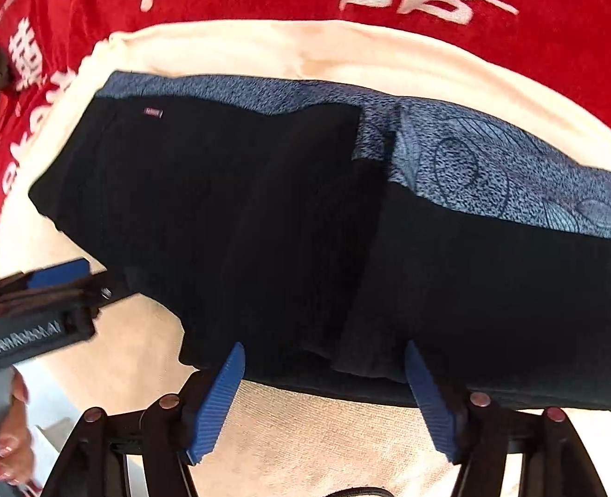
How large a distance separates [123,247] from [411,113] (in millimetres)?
221

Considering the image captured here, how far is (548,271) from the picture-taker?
0.340ft

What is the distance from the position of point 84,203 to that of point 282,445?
268 mm

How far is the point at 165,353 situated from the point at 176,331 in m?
0.019

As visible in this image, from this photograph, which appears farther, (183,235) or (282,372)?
(183,235)

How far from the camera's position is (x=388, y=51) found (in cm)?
18.6

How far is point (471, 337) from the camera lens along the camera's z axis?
0.105 m

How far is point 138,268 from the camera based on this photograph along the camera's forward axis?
0.611 feet

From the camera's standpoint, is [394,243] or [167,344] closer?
[394,243]

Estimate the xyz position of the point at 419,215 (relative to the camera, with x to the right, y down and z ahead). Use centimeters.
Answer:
(5.3, -1.6, 12.5)

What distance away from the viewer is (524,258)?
0.109 metres

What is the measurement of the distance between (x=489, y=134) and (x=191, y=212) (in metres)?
0.192

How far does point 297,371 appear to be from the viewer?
0.442ft

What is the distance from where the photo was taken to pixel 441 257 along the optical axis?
0.389ft

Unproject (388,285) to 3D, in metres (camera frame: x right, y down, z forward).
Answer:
(0.036, 0.016, 0.119)

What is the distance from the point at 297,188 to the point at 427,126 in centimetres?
8.0

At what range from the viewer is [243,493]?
145 mm

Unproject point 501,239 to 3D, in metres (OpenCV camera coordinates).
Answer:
(0.094, -0.006, 0.115)

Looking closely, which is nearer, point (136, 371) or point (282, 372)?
point (282, 372)

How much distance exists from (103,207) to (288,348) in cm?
20.4

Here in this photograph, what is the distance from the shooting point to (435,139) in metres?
0.134
